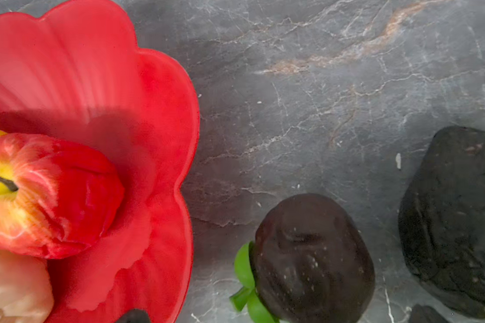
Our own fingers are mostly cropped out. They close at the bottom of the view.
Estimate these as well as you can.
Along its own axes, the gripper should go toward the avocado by 77 mm right and 15 mm up.
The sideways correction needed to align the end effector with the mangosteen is 16 mm right.
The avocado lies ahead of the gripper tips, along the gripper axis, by 28 mm.
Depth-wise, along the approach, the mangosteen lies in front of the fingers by 27 mm.
